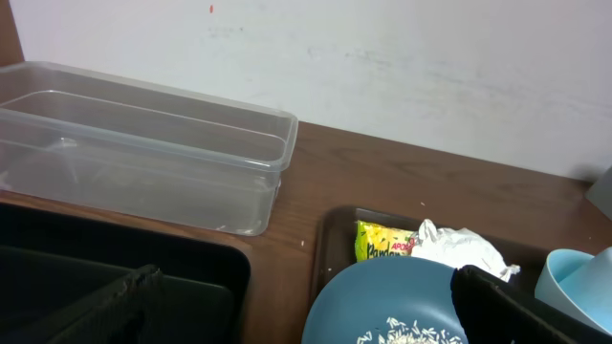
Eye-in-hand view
[request] to point at the dark blue plate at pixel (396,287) how must the gripper move in left right and up down
[reply] Right: 8.2 cm and down: 14.5 cm.
[request] Moving forward 8.1 cm along where it's aimed, does the hand stay short of the dark blue plate? Return a boolean.
[reply] True
[request] How far forward, along the gripper's axis, is the black tray at pixel (67,253) from the tips of the jaws?
[reply] 13.7 cm.
